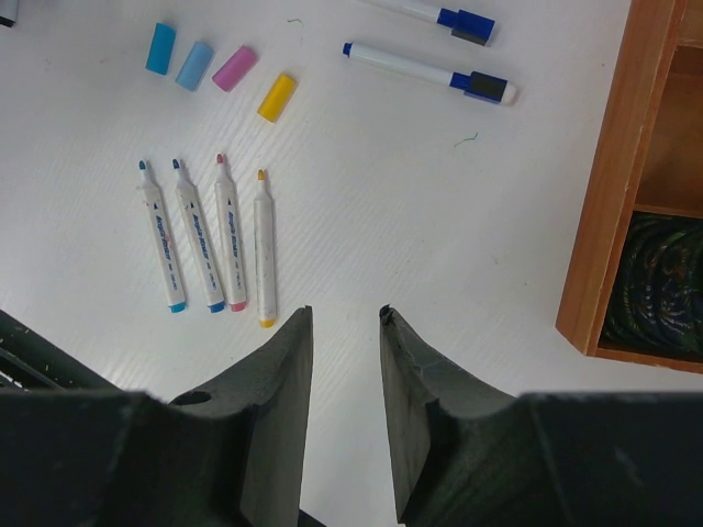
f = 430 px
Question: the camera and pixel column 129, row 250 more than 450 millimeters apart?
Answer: No

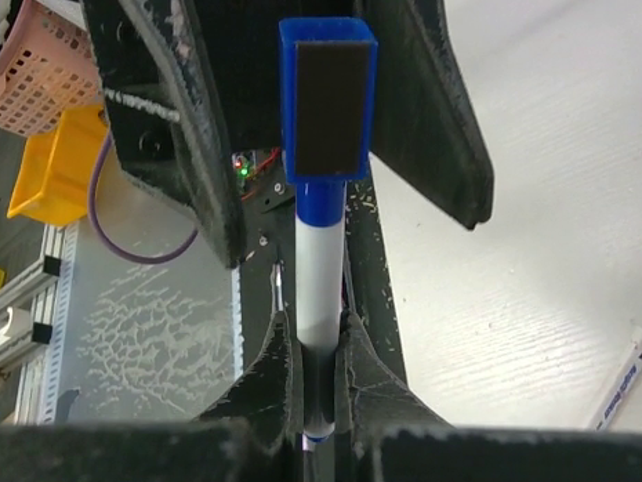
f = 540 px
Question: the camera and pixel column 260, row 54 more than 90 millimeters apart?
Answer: Yes

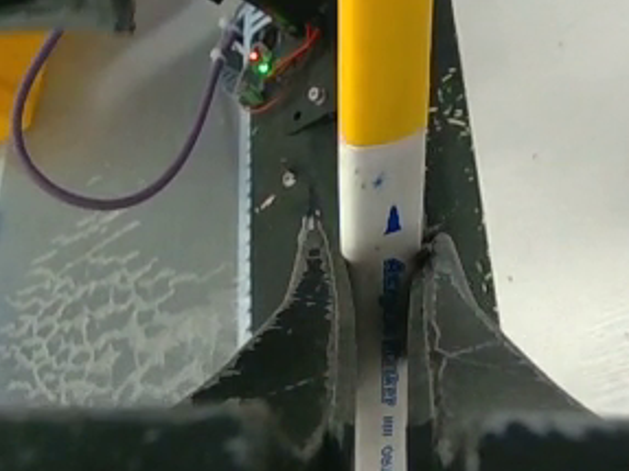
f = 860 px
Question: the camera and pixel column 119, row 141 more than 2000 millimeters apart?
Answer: No

